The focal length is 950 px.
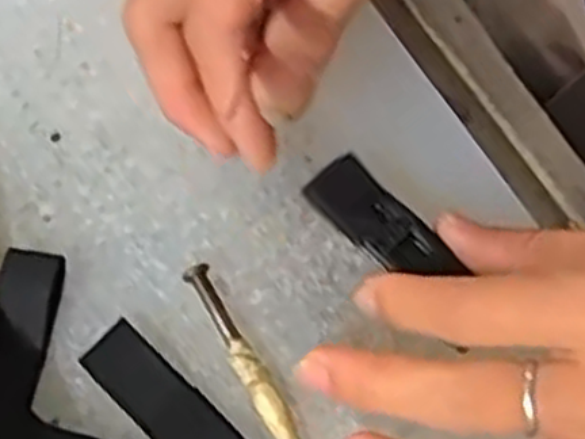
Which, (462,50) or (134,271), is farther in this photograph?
(462,50)

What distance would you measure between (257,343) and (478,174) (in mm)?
90

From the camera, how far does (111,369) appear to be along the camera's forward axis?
0.269m

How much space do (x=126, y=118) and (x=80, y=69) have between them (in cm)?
2.3

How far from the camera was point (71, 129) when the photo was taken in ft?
0.975

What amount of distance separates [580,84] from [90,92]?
0.221 metres

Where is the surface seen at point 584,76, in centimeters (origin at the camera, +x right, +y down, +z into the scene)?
(12.8, -6.3, 41.2)

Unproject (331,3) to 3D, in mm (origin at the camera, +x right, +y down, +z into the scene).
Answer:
(10, -57, 251)

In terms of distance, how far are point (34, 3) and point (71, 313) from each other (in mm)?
104

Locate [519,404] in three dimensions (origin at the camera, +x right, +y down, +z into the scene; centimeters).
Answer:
(5.3, 4.3, 22.2)

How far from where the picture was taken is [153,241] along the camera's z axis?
0.286 meters

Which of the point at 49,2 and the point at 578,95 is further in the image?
the point at 578,95

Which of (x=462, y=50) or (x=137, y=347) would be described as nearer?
(x=137, y=347)

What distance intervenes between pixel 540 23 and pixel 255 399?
243mm

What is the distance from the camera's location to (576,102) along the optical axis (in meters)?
0.412

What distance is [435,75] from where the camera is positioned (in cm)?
31.4

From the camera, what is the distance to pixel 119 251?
0.286 metres

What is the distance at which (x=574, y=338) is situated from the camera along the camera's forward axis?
217 millimetres

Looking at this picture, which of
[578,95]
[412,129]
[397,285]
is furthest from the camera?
[578,95]

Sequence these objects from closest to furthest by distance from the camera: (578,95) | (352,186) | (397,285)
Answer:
(397,285) < (352,186) < (578,95)

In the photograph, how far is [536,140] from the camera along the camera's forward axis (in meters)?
0.309

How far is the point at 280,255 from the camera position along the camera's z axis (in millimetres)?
281

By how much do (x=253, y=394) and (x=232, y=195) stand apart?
6.1 cm
